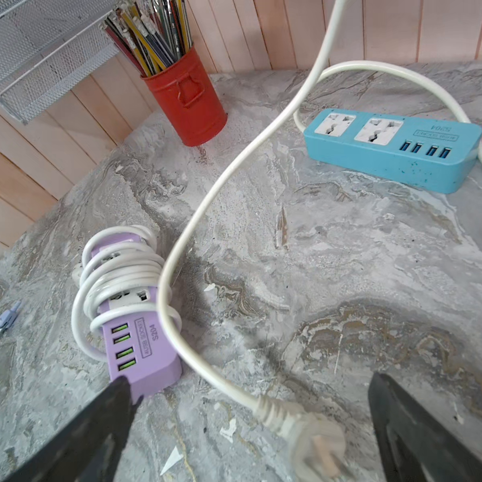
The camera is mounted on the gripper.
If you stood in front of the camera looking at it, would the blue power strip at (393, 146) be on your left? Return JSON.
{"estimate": "yes"}
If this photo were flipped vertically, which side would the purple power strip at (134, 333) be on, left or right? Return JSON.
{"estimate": "left"}
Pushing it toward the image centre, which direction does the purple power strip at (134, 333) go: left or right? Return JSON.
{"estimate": "right"}
